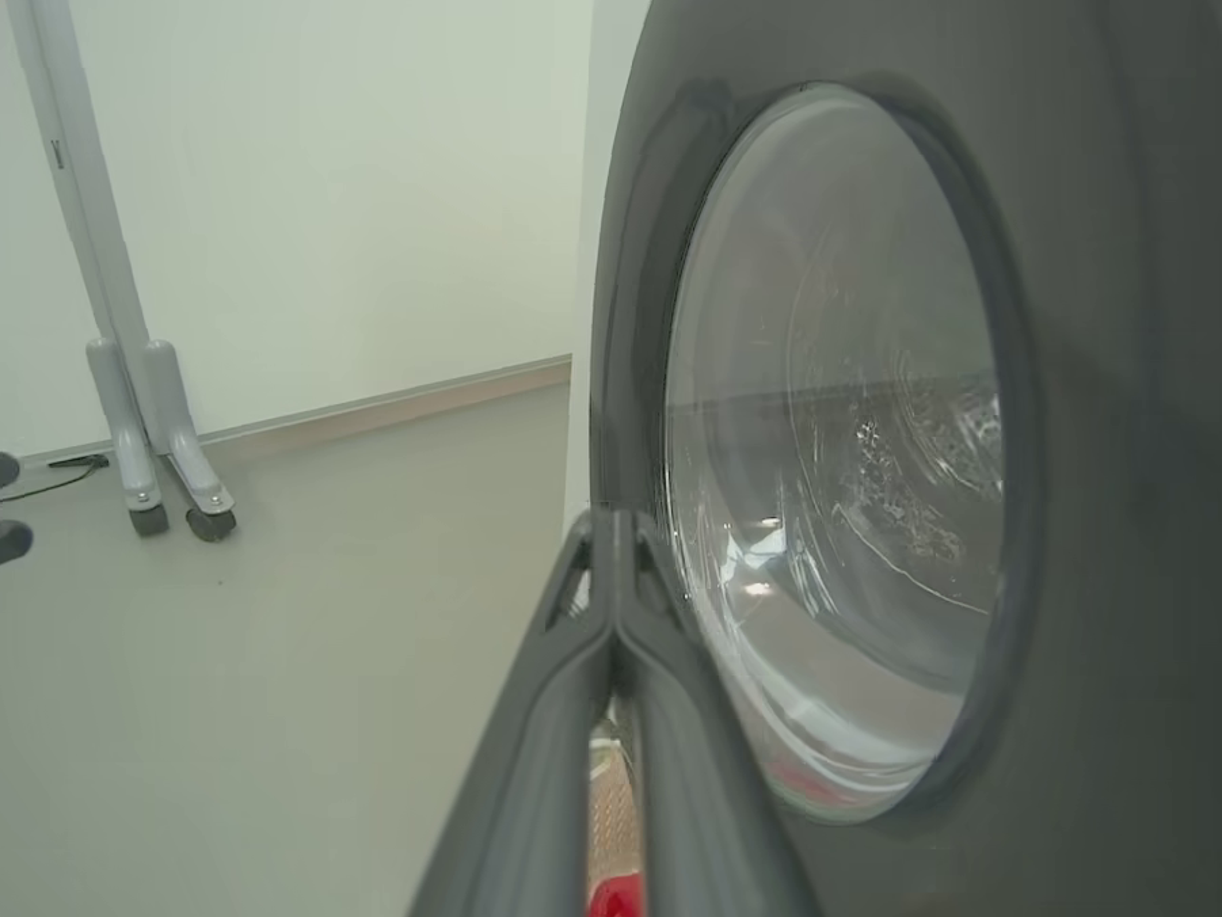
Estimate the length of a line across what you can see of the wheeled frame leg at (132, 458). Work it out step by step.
Actual span ≈ 28.1 cm
Endpoints: (101, 337), (152, 533)
Span in the image = √((152 - 101)² + (533 - 337)²) = 203 px
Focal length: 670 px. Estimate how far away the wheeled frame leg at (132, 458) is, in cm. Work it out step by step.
Depth = focal length · actual span / span in the image = 670 · 28.1 / 203 = 92.7 cm
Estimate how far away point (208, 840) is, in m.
0.546
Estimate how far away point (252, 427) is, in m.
1.053
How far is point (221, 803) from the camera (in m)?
0.575
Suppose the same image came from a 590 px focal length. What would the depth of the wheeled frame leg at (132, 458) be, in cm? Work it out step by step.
Depth = focal length · actual span / span in the image = 590 · 28.1 / 203 = 81.7 cm
